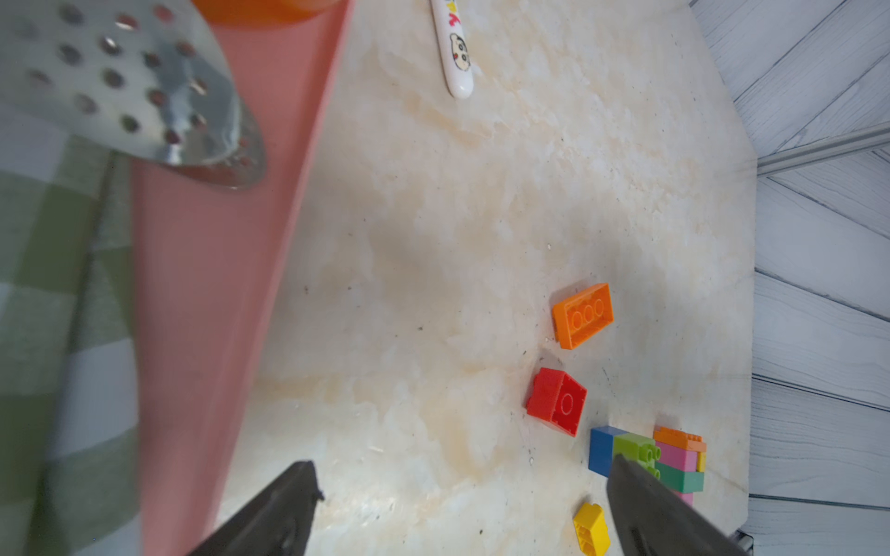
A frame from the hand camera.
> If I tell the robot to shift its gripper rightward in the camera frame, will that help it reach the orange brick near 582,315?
yes
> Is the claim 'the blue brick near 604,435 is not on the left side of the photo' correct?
yes
